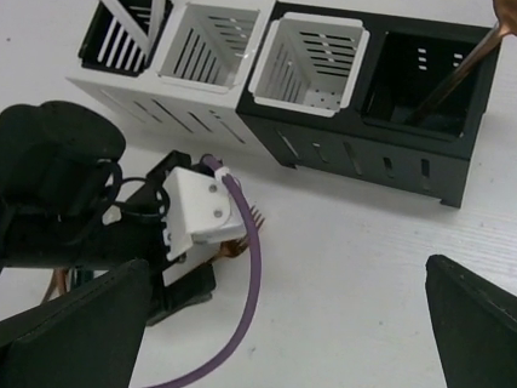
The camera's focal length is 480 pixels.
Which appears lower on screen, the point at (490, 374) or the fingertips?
In the photo, the point at (490, 374) appears lower than the fingertips.
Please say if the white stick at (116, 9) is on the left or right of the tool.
Looks like left.
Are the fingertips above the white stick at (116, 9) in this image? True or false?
False.
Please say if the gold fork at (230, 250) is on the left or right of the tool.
Looks like left.
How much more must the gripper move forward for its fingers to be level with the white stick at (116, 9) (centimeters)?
36 cm along the approach axis.
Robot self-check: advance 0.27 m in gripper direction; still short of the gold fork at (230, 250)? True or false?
false
